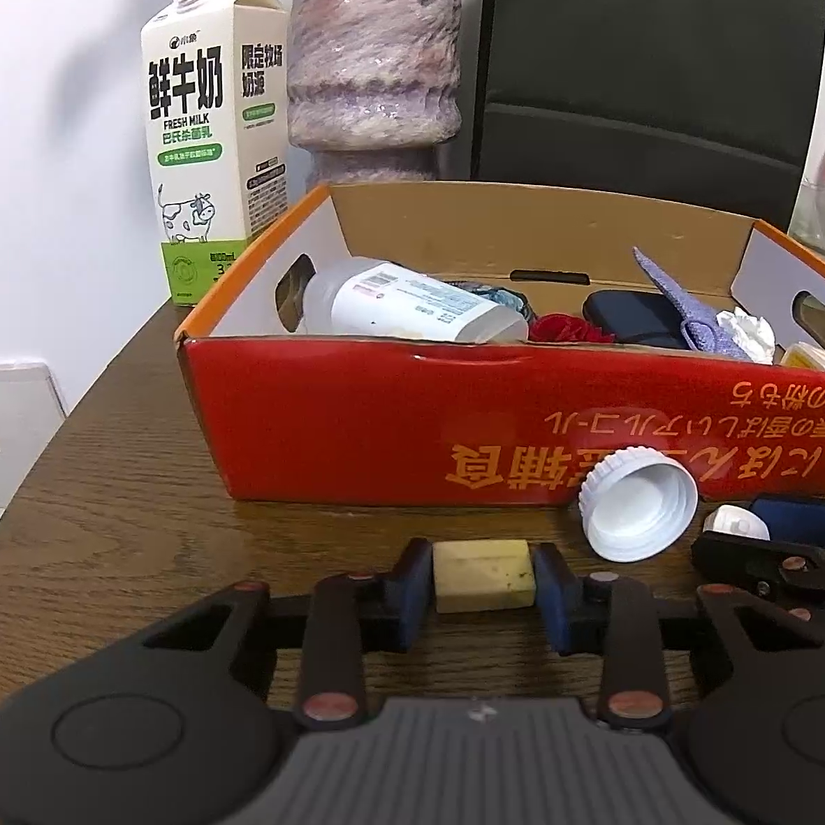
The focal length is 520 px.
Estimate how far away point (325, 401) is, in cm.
15.5
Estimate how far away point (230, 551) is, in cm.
16.9
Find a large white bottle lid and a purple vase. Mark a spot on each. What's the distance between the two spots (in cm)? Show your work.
Large white bottle lid: pixel (638, 512), depth: about 17.5 cm
Purple vase: pixel (374, 63), depth: about 26.9 cm
Difference across the image: about 28.9 cm
Depth difference = 26.9 - 17.5 = 9.4 cm
Straight-line distance = sqrt(difference across the image^2 + depth difference^2) = sqrt(28.9^2 + 9.4^2) = 30.4 cm
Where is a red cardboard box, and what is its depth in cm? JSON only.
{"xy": [378, 420], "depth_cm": 16.1}
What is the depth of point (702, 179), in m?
0.338
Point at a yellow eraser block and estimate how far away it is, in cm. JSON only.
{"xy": [483, 575], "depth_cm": 14.1}
